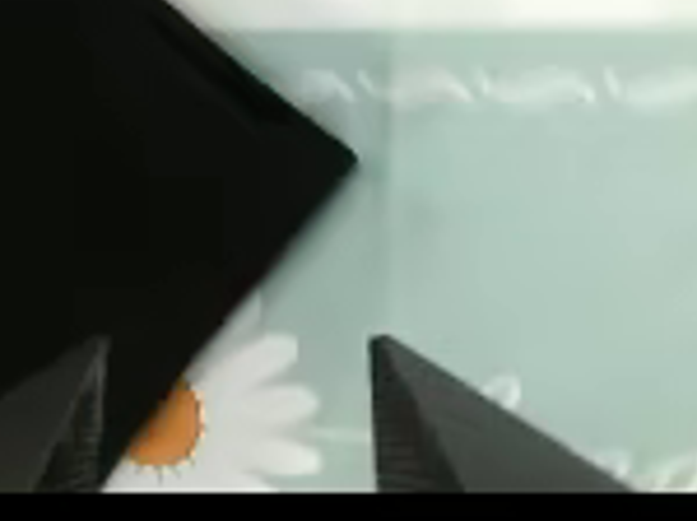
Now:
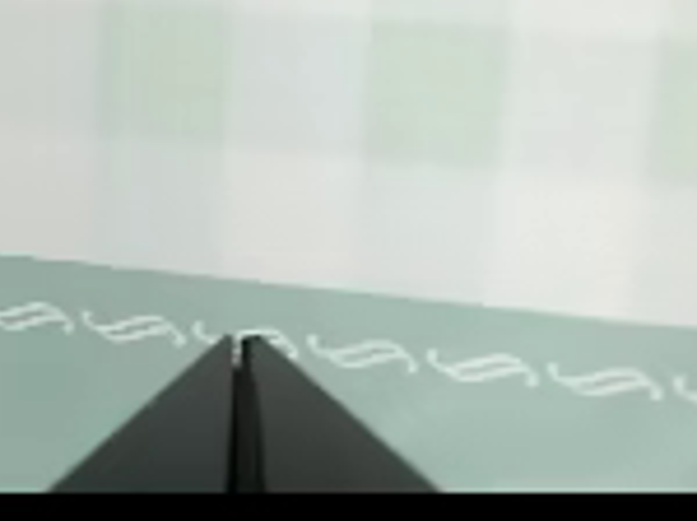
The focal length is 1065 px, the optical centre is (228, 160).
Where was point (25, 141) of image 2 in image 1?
out of view
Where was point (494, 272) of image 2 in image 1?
out of view
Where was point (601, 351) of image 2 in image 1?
out of view
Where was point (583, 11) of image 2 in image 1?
out of view
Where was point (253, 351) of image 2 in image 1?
on the gripper
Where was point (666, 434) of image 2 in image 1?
out of view
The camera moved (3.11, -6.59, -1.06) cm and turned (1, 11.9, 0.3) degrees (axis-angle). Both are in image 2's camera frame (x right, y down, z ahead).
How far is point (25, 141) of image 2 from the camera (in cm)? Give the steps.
In image 1: out of view, so can't triangulate
Depth by eye ≈ 33.7 cm
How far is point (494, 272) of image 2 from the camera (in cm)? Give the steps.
In image 1: out of view, so can't triangulate
Depth by eye ≈ 32.2 cm
